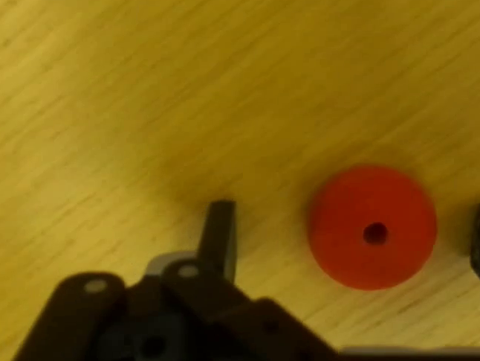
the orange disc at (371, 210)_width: 3.6 cm
